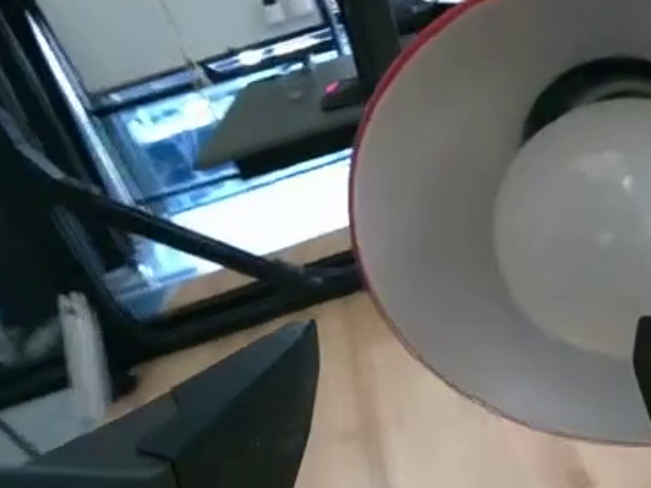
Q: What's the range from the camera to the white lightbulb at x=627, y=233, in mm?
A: Along the camera's viewing axis, the white lightbulb at x=627, y=233 is 113 millimeters out.
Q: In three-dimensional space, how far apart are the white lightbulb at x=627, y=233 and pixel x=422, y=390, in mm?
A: The straight-line distance between the white lightbulb at x=627, y=233 and pixel x=422, y=390 is 393 millimeters.
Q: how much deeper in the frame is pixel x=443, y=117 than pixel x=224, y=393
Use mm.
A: The front-to-back separation from pixel x=224, y=393 back to pixel x=443, y=117 is 57 millimeters.
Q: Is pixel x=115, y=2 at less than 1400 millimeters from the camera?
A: no
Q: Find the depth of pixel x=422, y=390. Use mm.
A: The distance between the lens and pixel x=422, y=390 is 483 millimeters.
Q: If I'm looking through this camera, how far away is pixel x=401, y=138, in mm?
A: Relative to the camera, pixel x=401, y=138 sits at a depth of 133 millimeters.
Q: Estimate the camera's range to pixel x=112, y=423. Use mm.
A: The range from the camera to pixel x=112, y=423 is 71 millimeters.
